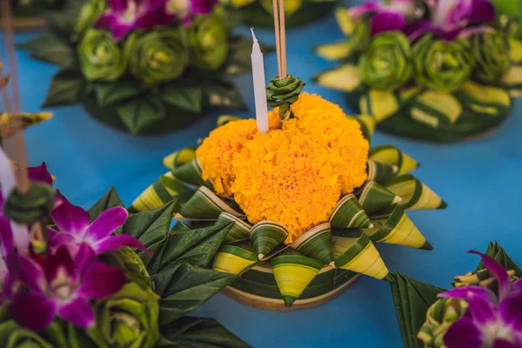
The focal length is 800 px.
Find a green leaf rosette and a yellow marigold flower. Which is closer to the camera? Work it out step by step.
Green leaf rosette: at (157, 55), depth: about 65.4 cm
Yellow marigold flower: at (286, 180), depth: about 49.5 cm
Compare the depths: 49.5 < 65.4
Closer: yellow marigold flower
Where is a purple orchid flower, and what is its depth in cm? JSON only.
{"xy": [63, 288], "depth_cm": 42.5}
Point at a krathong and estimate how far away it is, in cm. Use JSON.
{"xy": [295, 200], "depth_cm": 49.4}
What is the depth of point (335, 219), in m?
0.51
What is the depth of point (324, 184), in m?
0.50
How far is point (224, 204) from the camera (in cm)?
52.1
